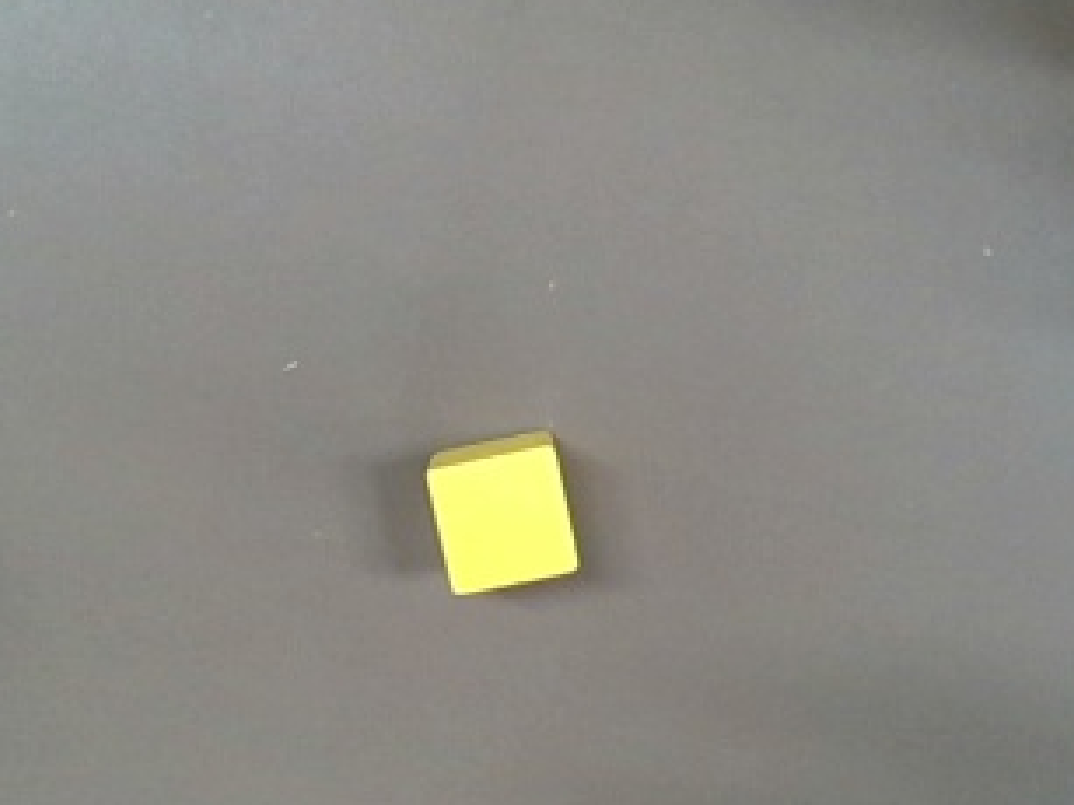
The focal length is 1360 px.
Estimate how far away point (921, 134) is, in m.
0.536
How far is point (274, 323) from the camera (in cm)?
55.6
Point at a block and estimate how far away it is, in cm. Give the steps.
Position in the image: (502, 516)
Edges: (431, 527), (572, 501)
Size in pixels = √((572 - 431)² + (527 - 501)²) = 143 px
Actual size ≈ 5.4 cm
Distance = focal length × actual size / size in pixels = 1360 × 5.4 / 143 = 51.4 cm
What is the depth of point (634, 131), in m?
0.541
